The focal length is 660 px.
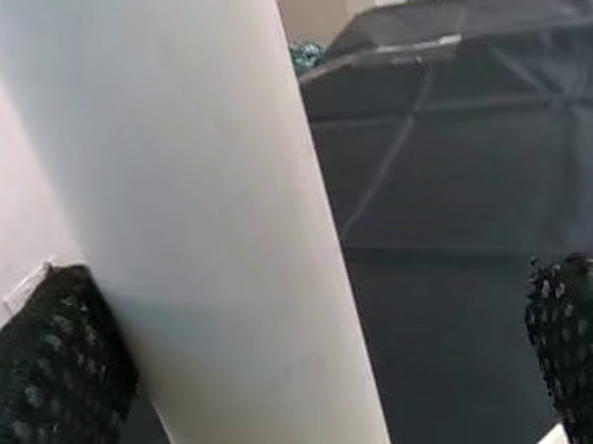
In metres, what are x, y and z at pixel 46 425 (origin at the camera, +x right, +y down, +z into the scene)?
(-0.026, 0.021, 0.065)

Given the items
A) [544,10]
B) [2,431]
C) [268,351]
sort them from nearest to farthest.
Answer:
1. [2,431]
2. [268,351]
3. [544,10]

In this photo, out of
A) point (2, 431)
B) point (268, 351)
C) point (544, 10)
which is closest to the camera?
point (2, 431)

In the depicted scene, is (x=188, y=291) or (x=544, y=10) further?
(x=544, y=10)

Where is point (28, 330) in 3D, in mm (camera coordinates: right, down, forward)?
(-30, 12, 71)

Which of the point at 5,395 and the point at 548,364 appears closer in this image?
the point at 5,395

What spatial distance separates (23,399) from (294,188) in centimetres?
3.8

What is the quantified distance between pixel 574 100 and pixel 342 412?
57.5 centimetres

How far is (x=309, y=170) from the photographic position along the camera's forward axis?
83 mm

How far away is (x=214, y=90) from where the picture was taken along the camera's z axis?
0.232 feet

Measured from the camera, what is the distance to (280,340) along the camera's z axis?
83 millimetres

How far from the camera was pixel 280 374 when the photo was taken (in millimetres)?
84

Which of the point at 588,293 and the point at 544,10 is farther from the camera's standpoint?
the point at 544,10

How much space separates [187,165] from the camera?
7.2 cm

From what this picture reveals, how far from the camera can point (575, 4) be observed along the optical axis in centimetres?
83.9

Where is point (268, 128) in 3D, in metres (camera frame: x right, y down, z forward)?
(-0.003, -0.011, 0.076)

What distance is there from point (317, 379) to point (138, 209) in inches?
1.32

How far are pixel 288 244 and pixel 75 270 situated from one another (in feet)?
0.091

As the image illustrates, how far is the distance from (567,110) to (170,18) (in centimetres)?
57.5

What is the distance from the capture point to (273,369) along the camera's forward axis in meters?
0.084

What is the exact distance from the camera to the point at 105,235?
7.6 centimetres

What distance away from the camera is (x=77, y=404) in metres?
0.071
